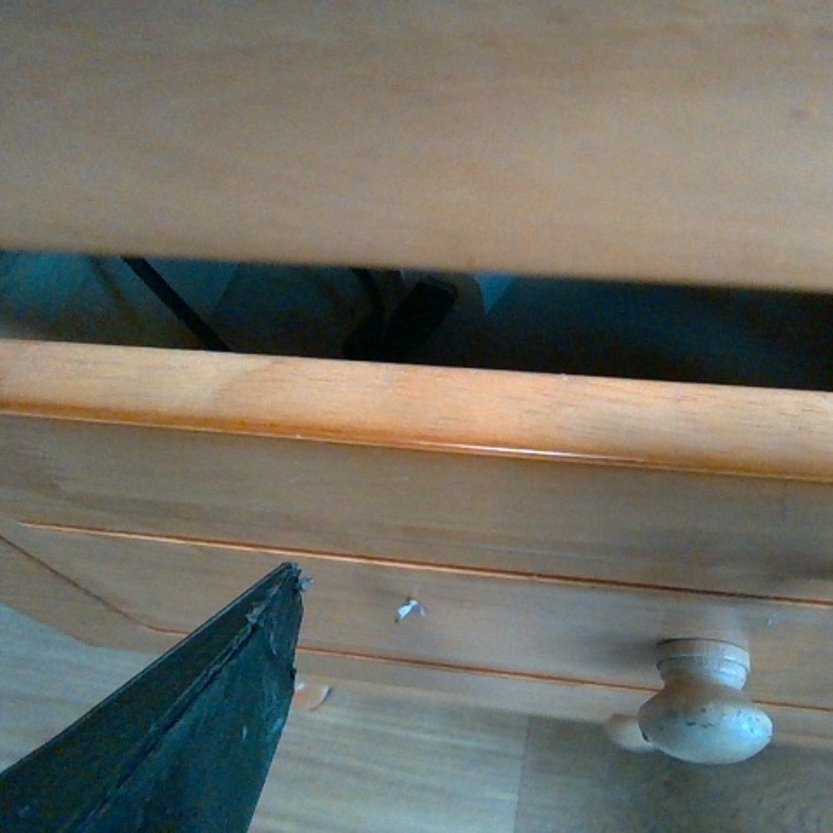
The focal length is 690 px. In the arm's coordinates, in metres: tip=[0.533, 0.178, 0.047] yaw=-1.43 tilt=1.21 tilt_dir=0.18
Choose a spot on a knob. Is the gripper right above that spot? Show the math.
Knob: pixel (703, 700)
Where the gripper would land: (566, 579)
Offset right in the picture ≈ 0.022 m
Offset up in the picture ≈ -0.009 m
Picture right, in the arm's axes = (cos(yaw), sin(yaw)) = (cos(-1.43), sin(-1.43)) = (0.140, -0.990)
Picture up, in the arm's axes = (-sin(yaw), cos(yaw)) = (0.990, 0.140)
Move = offset right * picture right + offset up * picture up = 0.022 * (0.140, -0.990) + (-0.009) * (0.990, 0.140) = (-0.006, -0.023) m
Goal = tip + move = (0.533, 0.178) + (-0.006, -0.023) = (0.527, 0.155) m
Distance to move = sqrt((-0.006)^2 + (-0.023)^2) = 0.024 m
Lined up (within 0.02 m)? 0.024 >= 0.02, so no
